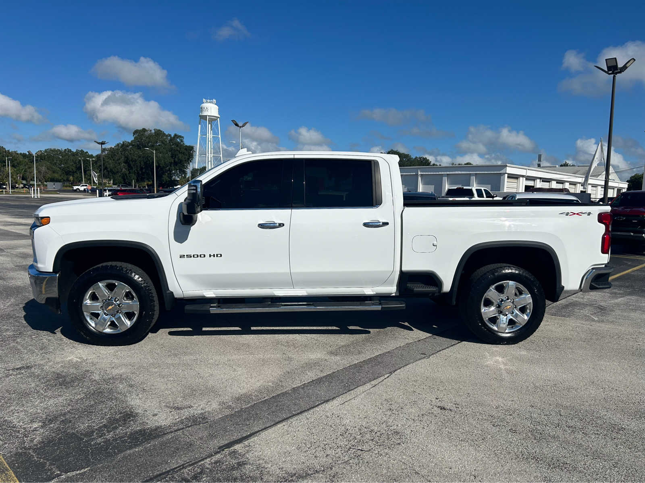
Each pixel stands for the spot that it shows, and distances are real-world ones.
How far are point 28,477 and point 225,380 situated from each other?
1.69 metres

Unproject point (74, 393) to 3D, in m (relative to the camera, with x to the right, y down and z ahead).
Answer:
(-2.03, 1.24, 4.02)

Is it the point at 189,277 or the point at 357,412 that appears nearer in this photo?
the point at 357,412

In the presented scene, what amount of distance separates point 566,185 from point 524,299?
63.6 m

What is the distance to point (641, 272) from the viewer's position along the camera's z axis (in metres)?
10.4

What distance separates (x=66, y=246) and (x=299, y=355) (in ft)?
8.52

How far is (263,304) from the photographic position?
5082 millimetres

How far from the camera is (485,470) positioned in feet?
9.80

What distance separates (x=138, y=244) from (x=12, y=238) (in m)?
12.3

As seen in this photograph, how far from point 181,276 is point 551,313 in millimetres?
4995

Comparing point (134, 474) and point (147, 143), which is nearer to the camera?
point (134, 474)

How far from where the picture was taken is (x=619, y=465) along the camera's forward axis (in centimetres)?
305

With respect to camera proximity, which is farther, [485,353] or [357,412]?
[485,353]

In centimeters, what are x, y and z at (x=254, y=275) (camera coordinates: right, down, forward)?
(-70, 35, 507)

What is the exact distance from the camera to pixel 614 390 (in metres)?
4.17

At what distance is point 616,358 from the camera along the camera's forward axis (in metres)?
4.97

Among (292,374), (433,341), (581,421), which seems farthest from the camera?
(433,341)

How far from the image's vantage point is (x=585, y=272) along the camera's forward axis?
5.36 m

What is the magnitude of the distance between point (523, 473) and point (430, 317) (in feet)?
11.5

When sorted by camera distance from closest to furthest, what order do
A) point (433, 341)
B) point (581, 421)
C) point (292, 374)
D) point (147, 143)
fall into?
point (581, 421)
point (292, 374)
point (433, 341)
point (147, 143)

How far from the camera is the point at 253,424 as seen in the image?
11.5 ft

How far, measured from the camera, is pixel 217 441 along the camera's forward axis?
3285 mm

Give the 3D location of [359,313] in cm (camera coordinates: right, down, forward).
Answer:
(50, 97, 664)
